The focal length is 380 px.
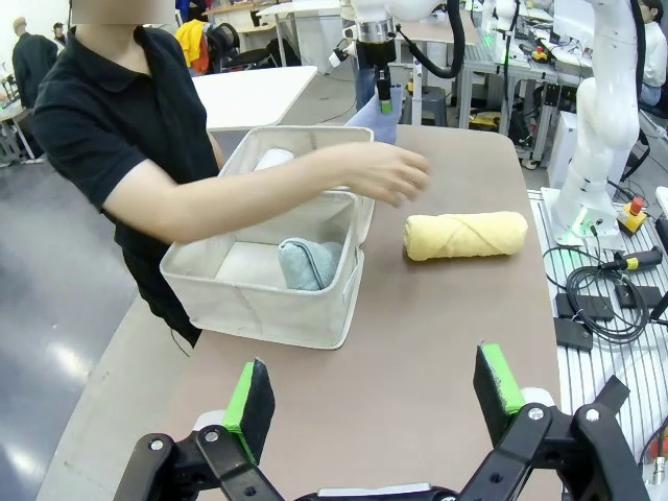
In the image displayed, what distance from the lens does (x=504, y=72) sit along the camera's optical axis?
1.80 m

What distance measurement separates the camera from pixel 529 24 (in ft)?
7.50

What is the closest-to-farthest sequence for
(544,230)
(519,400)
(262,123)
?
(519,400) → (544,230) → (262,123)

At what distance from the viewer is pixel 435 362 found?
0.55m

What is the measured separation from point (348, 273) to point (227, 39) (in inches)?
143.43

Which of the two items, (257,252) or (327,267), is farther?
(257,252)

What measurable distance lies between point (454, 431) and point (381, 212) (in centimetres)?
46.9

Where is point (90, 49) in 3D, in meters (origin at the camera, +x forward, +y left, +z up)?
(0.430, 0.368, 0.313)

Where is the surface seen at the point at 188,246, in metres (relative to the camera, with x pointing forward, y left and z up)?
(0.607, 0.242, 0.014)

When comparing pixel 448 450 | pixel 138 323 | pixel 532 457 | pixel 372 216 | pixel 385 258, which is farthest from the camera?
pixel 138 323

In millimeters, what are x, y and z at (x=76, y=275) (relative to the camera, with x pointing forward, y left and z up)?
(2014, 1618, -127)

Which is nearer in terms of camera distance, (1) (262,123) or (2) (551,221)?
(2) (551,221)

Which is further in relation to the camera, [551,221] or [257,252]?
[551,221]

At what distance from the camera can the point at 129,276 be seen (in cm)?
196.5

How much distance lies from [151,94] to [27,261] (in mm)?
2564

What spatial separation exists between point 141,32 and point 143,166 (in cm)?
27.3

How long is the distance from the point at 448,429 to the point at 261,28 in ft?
13.27

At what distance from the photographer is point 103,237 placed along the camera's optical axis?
87.86 inches

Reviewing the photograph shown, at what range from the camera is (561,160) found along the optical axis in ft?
6.49

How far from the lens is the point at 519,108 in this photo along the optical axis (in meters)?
2.33

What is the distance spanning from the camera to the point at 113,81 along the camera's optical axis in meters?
0.46

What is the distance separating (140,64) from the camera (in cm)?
50.7

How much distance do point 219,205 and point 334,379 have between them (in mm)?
300
